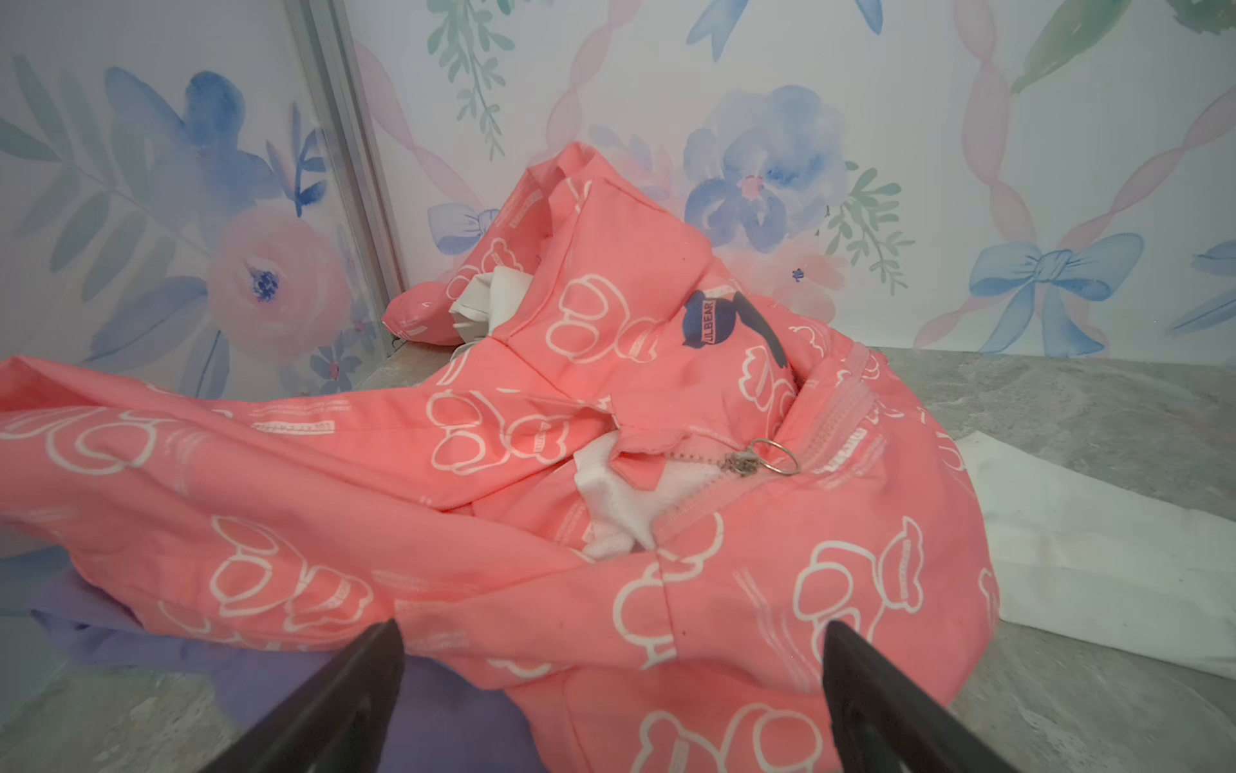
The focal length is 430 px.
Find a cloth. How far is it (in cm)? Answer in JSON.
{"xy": [285, 522], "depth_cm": 14.1}
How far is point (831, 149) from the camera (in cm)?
39.9
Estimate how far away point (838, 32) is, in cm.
35.8
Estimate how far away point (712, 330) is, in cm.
21.6
